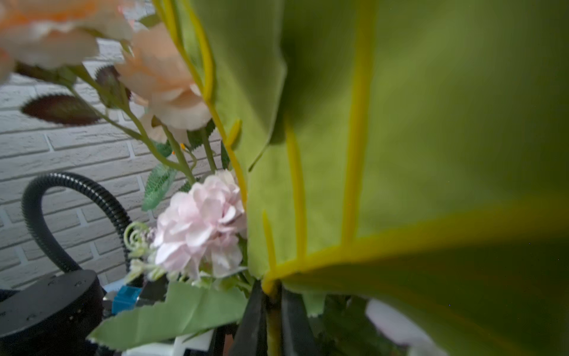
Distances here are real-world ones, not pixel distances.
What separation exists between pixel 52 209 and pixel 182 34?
67.6cm

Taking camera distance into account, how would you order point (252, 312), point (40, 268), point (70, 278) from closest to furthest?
1. point (252, 312)
2. point (70, 278)
3. point (40, 268)

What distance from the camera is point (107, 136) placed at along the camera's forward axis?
20.87 inches

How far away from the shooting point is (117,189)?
0.554 metres

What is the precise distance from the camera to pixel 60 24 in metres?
0.070

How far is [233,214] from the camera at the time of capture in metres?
0.101

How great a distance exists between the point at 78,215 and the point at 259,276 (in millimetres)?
664

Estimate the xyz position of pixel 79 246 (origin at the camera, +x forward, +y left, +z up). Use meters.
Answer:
(0.524, 0.515, -0.175)

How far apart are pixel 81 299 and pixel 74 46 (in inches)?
6.39

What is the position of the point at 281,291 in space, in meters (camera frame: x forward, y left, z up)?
(0.076, -0.002, -0.041)

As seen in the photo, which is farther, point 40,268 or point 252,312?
point 40,268

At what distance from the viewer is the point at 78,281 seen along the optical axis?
16.0cm

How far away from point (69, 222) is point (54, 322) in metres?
0.529

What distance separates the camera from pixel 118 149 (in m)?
0.546

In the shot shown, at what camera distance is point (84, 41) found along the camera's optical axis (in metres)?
0.076

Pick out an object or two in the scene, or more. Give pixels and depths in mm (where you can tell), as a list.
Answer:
- broad leaf (400, 138)
- pink bloom (200, 225)
- peach bloom (166, 80): 102 mm

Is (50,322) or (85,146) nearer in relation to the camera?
(50,322)

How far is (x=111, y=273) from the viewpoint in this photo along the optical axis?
56.8 cm
